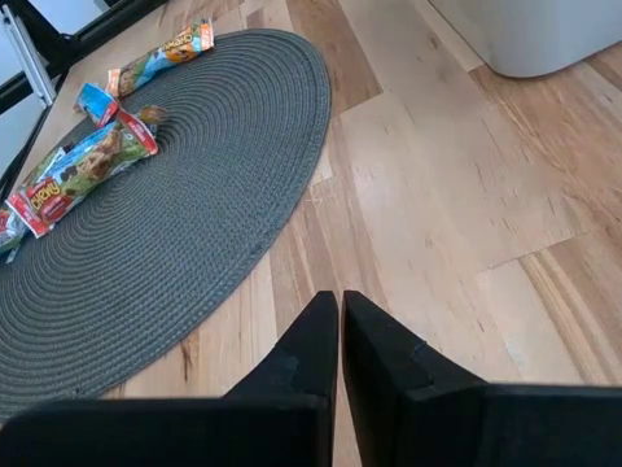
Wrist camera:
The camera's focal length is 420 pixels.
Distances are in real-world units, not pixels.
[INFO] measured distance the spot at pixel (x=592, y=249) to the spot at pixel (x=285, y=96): 0.221 meters
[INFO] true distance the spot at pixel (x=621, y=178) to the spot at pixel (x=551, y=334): 0.070 meters
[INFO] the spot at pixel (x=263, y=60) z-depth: 0.356 meters
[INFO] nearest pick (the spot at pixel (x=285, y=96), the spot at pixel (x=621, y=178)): the spot at pixel (x=621, y=178)
